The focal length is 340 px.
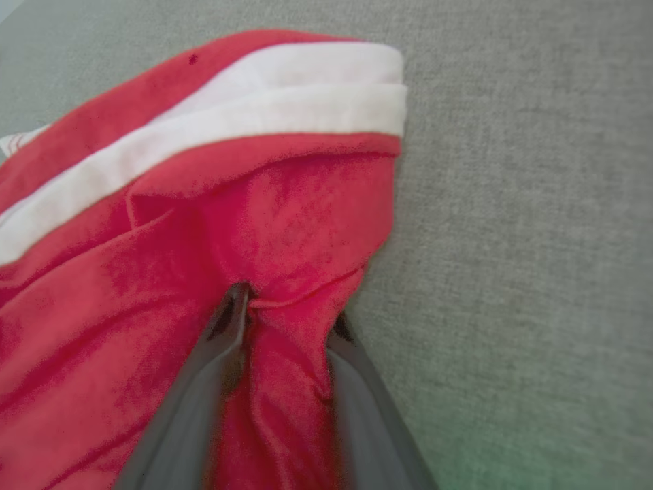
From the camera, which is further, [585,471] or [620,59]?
[620,59]

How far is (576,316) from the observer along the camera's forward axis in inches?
3.15

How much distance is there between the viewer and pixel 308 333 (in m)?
0.079

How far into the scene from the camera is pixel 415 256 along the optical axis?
0.305 ft

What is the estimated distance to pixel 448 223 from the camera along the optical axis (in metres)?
0.093

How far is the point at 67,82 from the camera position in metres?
0.183

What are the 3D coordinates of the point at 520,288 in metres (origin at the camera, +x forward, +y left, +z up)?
(0.084, -0.045, -0.010)

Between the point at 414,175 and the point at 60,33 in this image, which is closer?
the point at 414,175

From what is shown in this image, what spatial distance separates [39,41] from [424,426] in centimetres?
35.1

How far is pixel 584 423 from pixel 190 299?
0.308 feet

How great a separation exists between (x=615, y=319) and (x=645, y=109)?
0.054 metres

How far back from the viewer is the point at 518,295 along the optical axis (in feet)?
0.276

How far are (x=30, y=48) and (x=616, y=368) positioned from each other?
37.9 cm

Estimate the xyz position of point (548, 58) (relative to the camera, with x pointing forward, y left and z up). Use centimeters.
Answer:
(10.2, -6.3, 5.4)

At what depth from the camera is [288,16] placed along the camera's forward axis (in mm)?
139

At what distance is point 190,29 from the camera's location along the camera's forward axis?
158 millimetres

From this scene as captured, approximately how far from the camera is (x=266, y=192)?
0.083 m

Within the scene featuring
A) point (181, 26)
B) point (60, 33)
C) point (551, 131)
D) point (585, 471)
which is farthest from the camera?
point (60, 33)

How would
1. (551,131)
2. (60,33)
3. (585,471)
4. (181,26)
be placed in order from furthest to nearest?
(60,33)
(181,26)
(551,131)
(585,471)

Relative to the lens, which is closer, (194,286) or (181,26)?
(194,286)

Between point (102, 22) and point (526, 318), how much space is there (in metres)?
0.279

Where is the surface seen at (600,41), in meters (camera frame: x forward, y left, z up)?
(0.099, -0.077, 0.057)

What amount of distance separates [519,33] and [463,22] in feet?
0.058
